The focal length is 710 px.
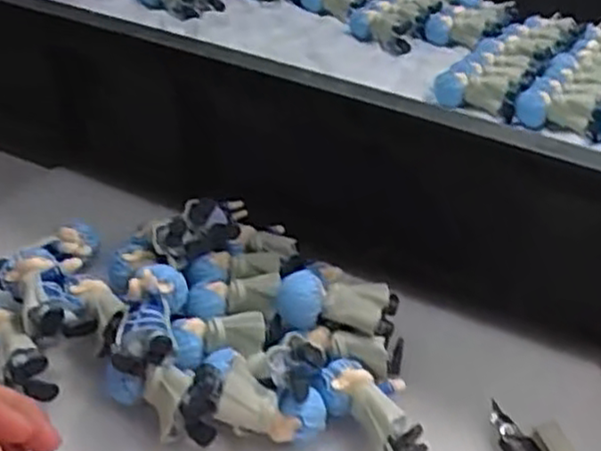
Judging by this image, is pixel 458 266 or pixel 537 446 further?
pixel 458 266

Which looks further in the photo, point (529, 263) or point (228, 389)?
point (529, 263)

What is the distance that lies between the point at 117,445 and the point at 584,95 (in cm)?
37.2

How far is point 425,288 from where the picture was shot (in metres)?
0.45

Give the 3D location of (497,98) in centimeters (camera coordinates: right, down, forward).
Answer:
(14.0, -9.1, 49.2)

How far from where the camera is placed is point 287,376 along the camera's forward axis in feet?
1.13

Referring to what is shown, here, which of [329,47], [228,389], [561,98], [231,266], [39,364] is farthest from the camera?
[329,47]

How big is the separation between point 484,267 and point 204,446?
18.5cm

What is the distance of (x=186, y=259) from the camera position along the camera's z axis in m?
0.42

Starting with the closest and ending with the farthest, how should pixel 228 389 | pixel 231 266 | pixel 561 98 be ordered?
pixel 228 389, pixel 231 266, pixel 561 98

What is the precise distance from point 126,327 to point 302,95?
0.16 m

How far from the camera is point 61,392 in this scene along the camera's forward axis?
387 mm

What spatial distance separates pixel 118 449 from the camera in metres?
0.36

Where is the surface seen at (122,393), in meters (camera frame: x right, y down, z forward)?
(-0.085, 0.082, 0.371)

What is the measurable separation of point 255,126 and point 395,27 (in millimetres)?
219

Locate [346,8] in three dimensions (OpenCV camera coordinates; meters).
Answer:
(0.043, -0.200, 0.653)

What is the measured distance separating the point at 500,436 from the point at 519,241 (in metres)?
0.11

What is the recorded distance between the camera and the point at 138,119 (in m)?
0.49

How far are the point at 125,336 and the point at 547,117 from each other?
313 mm

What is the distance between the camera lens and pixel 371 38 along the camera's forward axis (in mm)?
631

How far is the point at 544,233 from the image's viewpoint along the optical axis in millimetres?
379

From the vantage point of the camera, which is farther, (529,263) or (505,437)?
(529,263)

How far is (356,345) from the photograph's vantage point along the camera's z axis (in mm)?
369
